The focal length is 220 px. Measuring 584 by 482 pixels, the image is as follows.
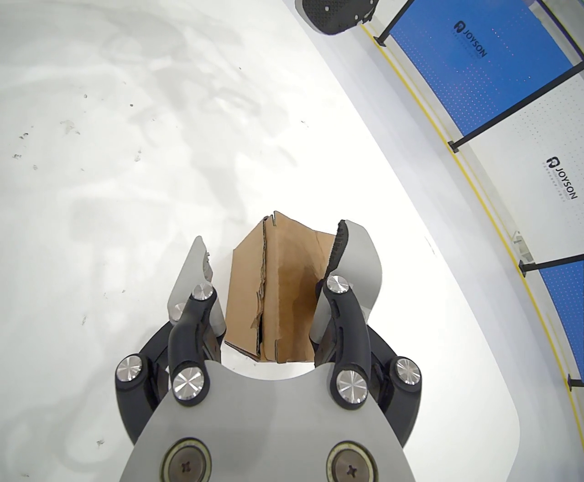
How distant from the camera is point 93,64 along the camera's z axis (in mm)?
213

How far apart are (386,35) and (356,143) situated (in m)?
2.822

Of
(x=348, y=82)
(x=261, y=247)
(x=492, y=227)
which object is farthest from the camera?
(x=492, y=227)

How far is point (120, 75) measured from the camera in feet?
0.725

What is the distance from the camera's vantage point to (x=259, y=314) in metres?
0.118

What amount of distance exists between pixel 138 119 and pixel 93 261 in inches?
5.69

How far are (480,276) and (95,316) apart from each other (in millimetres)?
2253

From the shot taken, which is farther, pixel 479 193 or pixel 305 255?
pixel 479 193

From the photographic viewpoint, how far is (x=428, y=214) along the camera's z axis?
1498 millimetres

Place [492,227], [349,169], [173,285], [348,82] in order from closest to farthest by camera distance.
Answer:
1. [173,285]
2. [349,169]
3. [348,82]
4. [492,227]

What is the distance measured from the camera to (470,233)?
65.99 inches

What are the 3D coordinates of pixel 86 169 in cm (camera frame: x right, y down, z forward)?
(-16.0, -6.2, 18.3)

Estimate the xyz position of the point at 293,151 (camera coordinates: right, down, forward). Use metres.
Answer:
(0.024, -0.114, 0.278)

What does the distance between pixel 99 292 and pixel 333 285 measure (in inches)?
6.76

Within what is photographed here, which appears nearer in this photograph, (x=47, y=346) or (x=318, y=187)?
(x=47, y=346)

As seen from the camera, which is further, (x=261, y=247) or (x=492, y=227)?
(x=492, y=227)

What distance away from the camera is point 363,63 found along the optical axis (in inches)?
71.36

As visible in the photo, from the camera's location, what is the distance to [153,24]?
25.8 centimetres

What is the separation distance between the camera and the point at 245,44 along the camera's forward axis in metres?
0.310

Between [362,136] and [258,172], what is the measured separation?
0.216 metres

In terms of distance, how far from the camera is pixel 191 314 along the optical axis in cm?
8.4

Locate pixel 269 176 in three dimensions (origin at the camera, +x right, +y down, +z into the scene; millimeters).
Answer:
(-6, -73, 253)

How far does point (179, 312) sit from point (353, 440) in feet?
0.235
